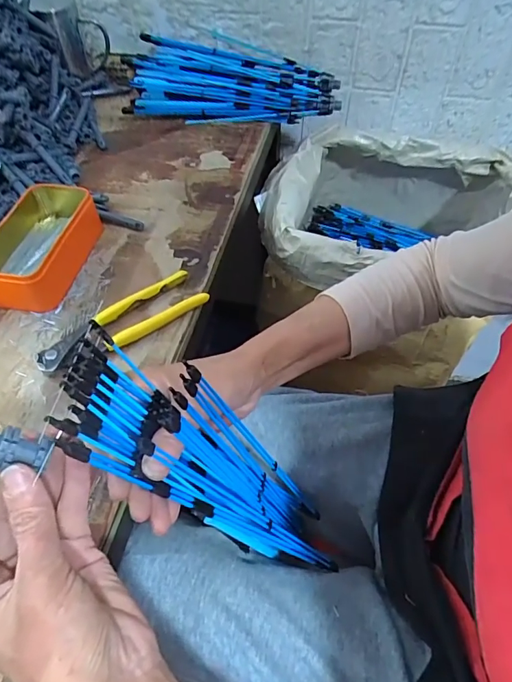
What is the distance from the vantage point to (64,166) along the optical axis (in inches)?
21.34

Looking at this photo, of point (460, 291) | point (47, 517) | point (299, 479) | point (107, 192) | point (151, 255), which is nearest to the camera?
point (47, 517)

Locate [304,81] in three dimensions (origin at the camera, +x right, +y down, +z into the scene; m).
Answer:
(0.070, -0.375, 0.630)

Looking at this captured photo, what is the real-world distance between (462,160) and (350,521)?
0.587 m

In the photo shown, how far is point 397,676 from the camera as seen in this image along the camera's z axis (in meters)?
0.329

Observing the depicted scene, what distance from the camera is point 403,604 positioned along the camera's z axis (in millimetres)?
386

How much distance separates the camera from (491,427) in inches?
11.01

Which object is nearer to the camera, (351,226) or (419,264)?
(419,264)

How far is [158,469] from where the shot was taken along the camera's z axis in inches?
10.10

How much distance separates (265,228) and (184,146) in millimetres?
163

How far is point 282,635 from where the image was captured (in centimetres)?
33.4

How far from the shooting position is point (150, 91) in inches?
24.01

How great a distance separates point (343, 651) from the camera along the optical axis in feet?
1.106

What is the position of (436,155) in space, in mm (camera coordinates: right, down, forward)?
(295, -304, 715)

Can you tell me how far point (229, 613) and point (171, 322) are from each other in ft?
0.824

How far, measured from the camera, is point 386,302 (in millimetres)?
400

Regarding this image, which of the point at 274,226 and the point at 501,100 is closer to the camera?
the point at 274,226

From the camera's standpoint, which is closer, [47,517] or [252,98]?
[47,517]

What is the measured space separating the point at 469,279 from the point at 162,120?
0.489 metres

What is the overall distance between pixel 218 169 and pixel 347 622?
51.8 centimetres

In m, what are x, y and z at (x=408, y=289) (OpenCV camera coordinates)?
(0.140, -0.047, 0.401)

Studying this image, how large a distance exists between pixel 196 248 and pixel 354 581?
365mm

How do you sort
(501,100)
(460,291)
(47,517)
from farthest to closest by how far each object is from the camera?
(501,100), (460,291), (47,517)
